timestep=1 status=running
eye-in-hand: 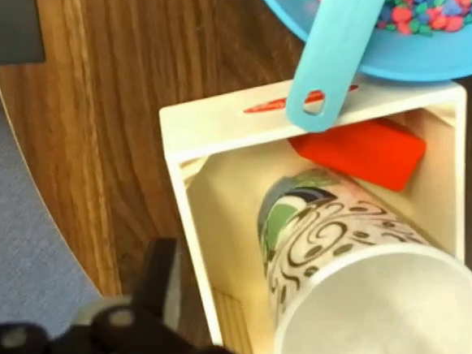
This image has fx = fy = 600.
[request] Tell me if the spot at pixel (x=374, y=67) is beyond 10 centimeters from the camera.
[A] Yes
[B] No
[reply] [A] Yes
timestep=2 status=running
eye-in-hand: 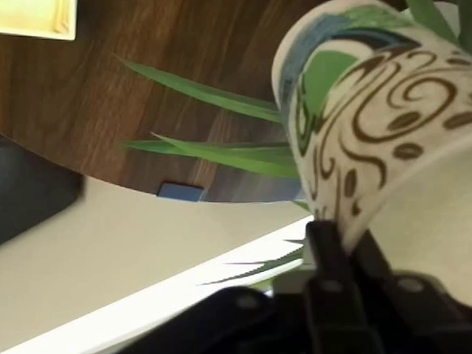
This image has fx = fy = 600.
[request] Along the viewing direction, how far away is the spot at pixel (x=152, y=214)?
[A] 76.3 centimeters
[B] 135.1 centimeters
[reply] [B] 135.1 centimeters
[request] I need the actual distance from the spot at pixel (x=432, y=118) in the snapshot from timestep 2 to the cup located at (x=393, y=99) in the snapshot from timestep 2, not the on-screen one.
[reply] 1.5 centimeters
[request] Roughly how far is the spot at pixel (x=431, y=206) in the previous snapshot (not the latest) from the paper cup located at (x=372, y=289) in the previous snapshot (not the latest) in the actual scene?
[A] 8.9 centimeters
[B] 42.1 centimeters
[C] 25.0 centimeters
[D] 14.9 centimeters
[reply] [A] 8.9 centimeters
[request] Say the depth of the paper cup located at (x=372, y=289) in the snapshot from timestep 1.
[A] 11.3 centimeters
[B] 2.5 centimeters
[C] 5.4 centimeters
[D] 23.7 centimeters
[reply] [D] 23.7 centimeters
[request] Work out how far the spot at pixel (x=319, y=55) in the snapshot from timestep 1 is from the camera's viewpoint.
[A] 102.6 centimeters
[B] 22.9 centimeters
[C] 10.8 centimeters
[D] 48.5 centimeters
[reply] [B] 22.9 centimeters
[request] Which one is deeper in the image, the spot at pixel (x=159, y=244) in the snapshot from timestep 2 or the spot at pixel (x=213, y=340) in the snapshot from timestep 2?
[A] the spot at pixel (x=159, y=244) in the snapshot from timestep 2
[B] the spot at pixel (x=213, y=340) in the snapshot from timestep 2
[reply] [A] the spot at pixel (x=159, y=244) in the snapshot from timestep 2
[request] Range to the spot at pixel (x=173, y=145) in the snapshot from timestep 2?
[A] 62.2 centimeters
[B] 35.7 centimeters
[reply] [A] 62.2 centimeters
